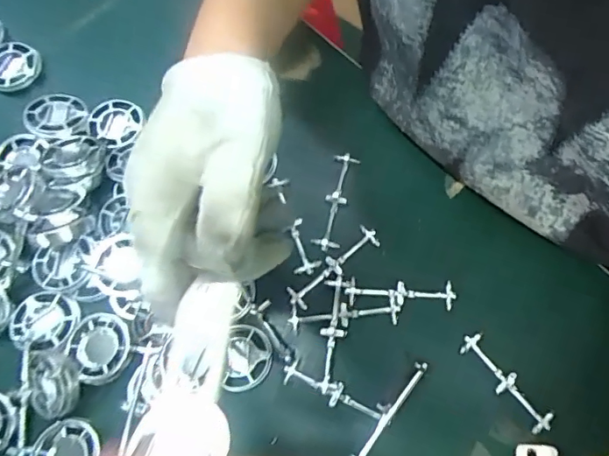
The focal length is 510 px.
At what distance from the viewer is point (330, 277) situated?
0.339 metres

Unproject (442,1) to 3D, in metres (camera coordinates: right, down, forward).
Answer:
(0.073, -0.118, 0.256)

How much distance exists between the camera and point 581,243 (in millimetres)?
324

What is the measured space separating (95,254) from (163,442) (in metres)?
0.166

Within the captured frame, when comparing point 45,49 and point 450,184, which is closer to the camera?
point 450,184

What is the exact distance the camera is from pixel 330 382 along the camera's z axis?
316mm

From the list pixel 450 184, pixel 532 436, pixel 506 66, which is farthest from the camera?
pixel 450 184

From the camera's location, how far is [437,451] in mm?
305

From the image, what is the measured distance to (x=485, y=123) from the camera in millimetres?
296

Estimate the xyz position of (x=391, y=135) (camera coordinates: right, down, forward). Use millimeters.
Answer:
(68, -70, 379)

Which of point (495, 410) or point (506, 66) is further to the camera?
point (495, 410)

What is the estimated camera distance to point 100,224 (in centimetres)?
35.4

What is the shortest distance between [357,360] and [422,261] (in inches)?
3.78

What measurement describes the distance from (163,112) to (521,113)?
19.7 centimetres

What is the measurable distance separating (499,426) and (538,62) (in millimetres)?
215

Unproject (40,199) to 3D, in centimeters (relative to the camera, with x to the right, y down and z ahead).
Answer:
(-16.6, -1.8, 36.2)

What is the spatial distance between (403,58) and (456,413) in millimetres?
221

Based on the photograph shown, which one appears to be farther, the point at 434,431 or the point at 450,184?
the point at 450,184

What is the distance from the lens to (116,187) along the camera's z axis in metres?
0.365

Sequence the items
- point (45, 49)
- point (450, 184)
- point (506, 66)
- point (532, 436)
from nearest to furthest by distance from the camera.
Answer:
point (506, 66), point (532, 436), point (450, 184), point (45, 49)

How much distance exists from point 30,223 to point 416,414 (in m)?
0.267

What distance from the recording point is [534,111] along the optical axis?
0.276m

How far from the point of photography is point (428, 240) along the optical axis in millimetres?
376
